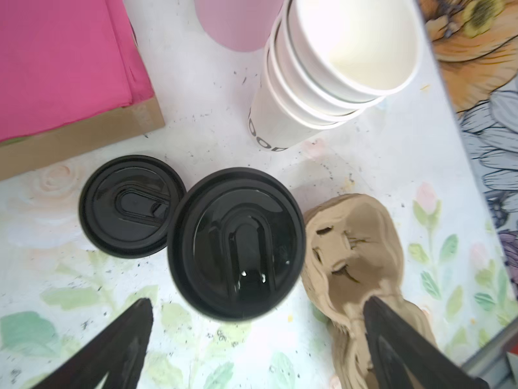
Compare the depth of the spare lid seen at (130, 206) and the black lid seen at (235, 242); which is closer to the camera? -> black lid
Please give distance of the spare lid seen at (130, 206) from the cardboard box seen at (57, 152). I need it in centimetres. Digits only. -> 8.1
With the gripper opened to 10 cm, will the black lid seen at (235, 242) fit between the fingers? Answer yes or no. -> Yes
